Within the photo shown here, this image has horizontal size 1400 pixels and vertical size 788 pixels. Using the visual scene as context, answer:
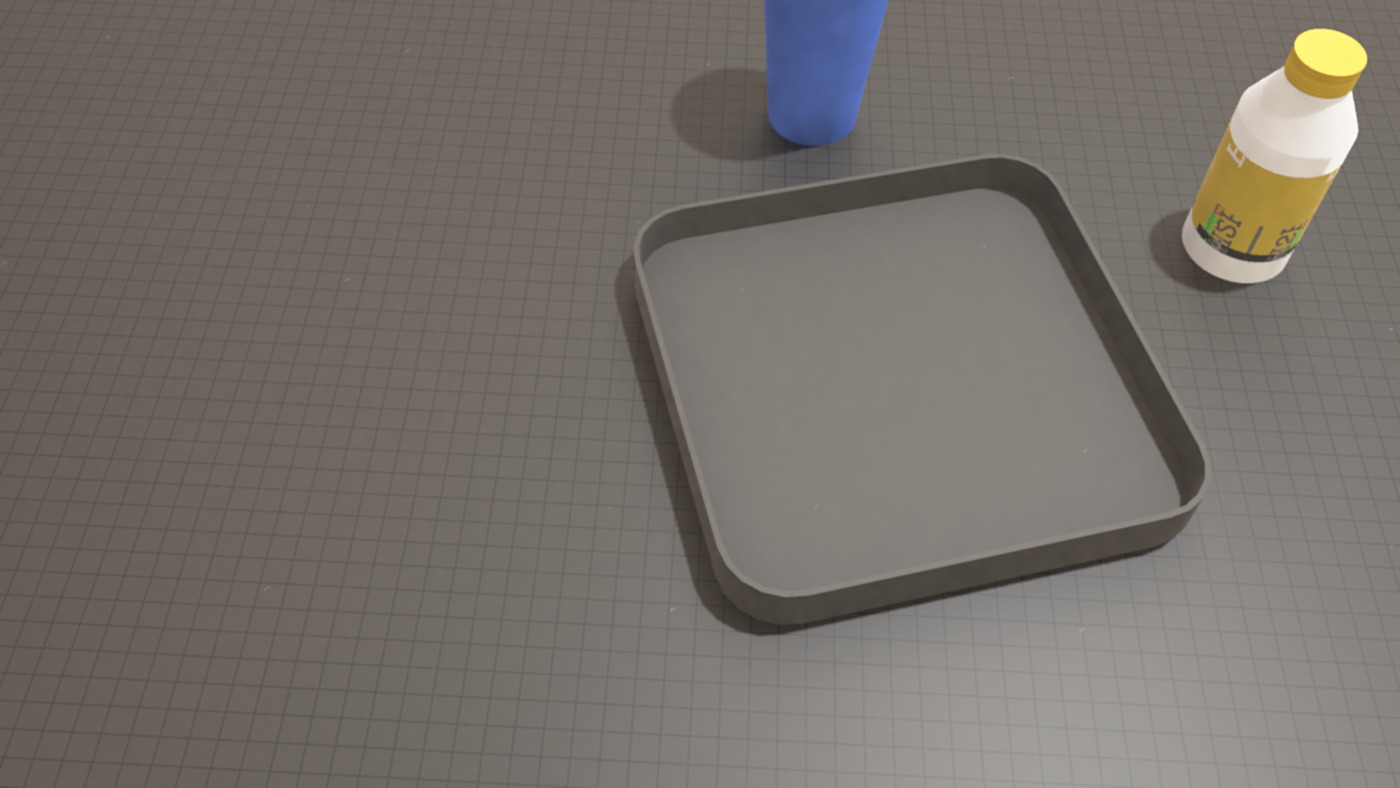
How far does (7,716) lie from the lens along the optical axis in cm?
52.4

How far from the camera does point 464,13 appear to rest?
2.539ft

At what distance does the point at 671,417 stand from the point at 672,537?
2.38 inches

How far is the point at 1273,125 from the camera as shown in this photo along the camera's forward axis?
1.963ft

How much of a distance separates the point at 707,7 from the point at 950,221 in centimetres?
20.7

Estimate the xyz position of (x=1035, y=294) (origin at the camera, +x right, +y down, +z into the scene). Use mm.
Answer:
(162, -48, 655)

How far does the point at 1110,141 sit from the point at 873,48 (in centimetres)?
14.5

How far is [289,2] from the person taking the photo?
77.7 centimetres

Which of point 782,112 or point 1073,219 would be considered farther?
point 782,112

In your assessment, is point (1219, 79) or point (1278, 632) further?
point (1219, 79)

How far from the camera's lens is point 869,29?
0.655 meters

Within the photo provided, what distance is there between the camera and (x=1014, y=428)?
60.9 cm

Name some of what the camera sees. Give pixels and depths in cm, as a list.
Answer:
- bottle (1276, 161): 60.4 cm

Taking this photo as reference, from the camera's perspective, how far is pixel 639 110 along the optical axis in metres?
0.730

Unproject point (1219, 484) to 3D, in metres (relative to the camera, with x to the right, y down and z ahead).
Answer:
(0.229, 0.040, 0.597)

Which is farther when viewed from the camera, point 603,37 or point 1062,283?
point 603,37

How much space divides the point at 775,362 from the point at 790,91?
0.497 ft

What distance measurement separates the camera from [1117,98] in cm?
74.2
